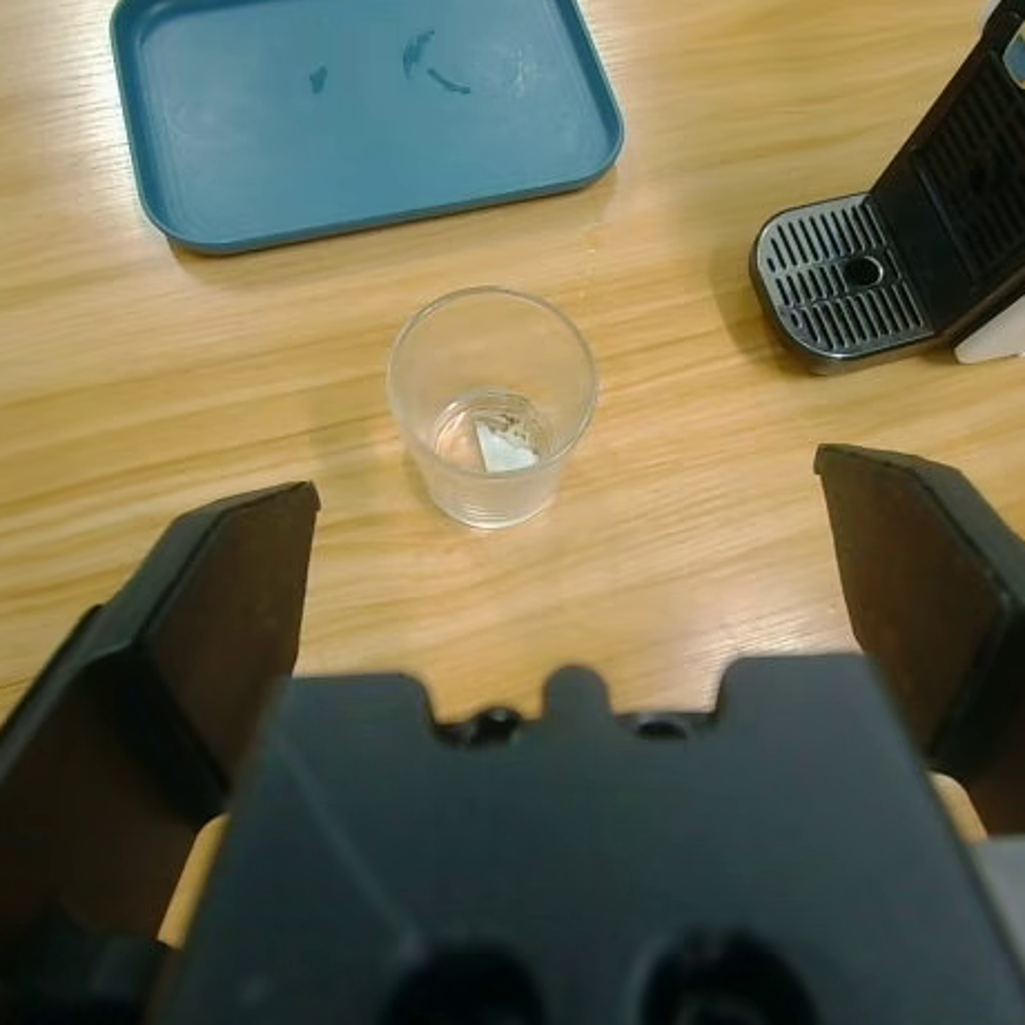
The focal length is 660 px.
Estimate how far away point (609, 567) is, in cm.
30.0
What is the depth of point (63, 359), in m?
0.294
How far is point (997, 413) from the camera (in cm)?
34.2
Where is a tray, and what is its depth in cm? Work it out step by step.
Location: (315, 94)
Endpoints: (128, 126), (591, 42)
Size in pixels = sqrt((591 - 128)^2 + (126 - 42)^2) = 471 px
Real size: about 24.2 cm
Distance from the camera = focal length * real size / size in pixels = 660 * 24.2 / 471 = 33.9 cm
